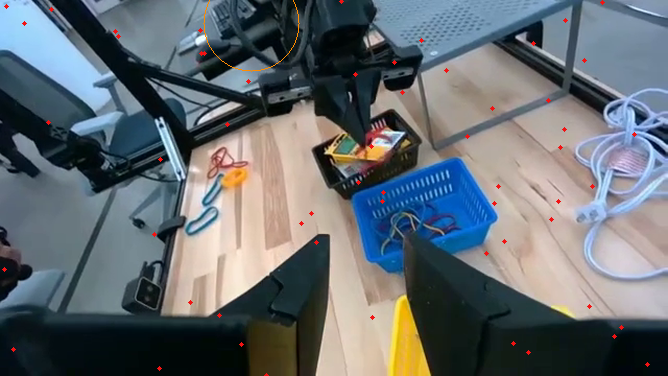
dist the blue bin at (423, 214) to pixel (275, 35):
86.5 cm
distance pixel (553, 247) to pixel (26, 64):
232.9 cm
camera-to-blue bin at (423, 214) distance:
46.7 cm
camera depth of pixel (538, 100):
54.2 cm
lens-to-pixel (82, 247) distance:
214.6 cm
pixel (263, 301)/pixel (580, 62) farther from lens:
pixel (580, 62)
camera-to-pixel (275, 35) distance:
107.6 cm
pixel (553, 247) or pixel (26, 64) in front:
pixel (553, 247)
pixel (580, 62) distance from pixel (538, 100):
170.3 cm
